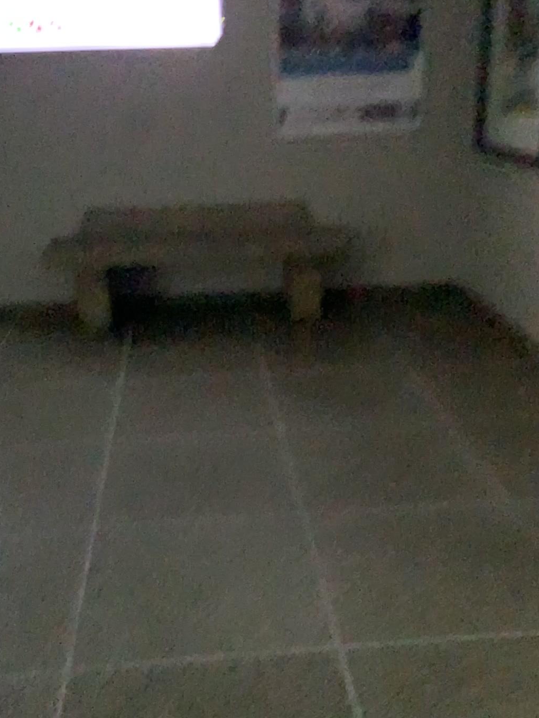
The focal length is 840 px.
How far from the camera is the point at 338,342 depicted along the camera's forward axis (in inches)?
168

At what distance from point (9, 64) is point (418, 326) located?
2658 millimetres

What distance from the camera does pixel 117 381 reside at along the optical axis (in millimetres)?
3798

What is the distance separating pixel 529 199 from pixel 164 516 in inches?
104

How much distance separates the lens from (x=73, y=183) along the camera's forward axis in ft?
16.1

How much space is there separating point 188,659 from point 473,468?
132 centimetres

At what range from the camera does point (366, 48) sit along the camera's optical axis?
15.9 feet

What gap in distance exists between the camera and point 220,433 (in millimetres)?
3268

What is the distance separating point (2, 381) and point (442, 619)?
7.95 ft

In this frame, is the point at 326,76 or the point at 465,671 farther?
the point at 326,76

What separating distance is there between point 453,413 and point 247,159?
2265mm

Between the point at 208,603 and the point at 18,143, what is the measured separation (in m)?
3.40

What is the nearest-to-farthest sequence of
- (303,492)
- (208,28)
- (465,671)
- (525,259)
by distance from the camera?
(465,671) < (303,492) < (525,259) < (208,28)

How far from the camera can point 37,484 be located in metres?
2.90

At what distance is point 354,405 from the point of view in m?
3.49

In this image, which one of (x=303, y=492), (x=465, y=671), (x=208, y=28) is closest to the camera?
(x=465, y=671)

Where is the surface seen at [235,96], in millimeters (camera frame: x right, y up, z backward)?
(-192, 1493, -4834)

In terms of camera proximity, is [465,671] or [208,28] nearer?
[465,671]

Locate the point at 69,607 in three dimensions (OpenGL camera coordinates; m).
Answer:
(-0.54, -0.68, -2.25)

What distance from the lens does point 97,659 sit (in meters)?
2.05

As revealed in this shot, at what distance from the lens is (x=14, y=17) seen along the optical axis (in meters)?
4.55

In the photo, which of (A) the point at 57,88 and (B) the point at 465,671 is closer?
(B) the point at 465,671

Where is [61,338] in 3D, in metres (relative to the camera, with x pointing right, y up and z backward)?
(-1.09, 0.11, -4.40)
